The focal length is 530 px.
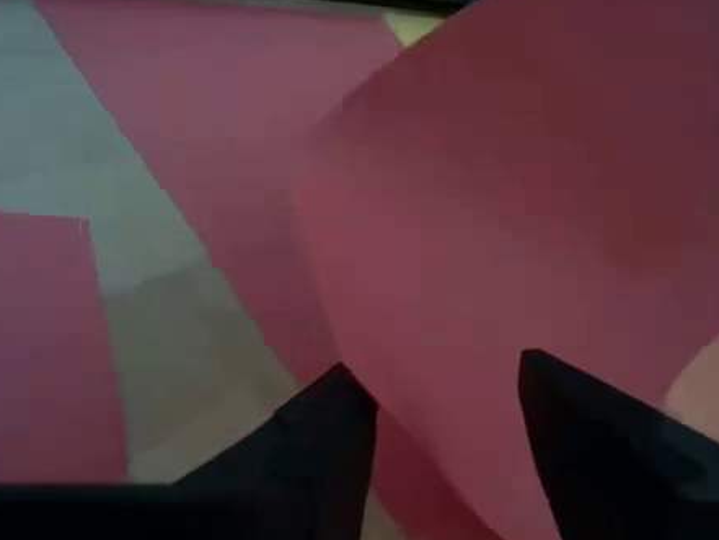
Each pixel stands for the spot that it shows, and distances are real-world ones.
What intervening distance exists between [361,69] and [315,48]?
0.108 ft

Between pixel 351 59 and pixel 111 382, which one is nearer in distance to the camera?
pixel 111 382

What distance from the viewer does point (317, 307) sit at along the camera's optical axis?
0.670 feet

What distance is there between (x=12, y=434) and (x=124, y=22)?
0.16 metres

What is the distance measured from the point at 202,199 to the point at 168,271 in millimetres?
35

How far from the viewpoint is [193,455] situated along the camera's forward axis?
149 mm

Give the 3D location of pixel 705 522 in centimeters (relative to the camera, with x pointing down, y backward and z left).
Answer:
(2.5, -5.0, -3.5)

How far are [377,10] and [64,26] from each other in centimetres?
23.1

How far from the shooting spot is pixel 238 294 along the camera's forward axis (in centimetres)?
18.5

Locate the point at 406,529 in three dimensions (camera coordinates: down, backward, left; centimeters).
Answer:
(8.9, -17.8, -1.6)

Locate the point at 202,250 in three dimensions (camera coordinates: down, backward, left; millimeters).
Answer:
(-7, -185, 53)

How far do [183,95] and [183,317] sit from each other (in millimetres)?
98

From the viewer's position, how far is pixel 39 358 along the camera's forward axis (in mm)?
139

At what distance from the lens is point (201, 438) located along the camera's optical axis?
0.15 metres

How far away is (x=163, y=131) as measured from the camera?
0.20 meters

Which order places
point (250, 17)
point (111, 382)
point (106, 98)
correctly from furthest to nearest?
point (250, 17) > point (106, 98) > point (111, 382)

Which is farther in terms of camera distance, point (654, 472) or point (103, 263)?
point (103, 263)

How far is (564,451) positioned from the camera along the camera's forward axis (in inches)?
3.20

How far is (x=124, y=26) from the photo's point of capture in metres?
0.21

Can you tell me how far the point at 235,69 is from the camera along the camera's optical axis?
0.24m

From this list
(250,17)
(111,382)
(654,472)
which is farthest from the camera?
(250,17)

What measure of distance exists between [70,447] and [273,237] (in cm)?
10.1

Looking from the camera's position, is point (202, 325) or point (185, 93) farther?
point (185, 93)
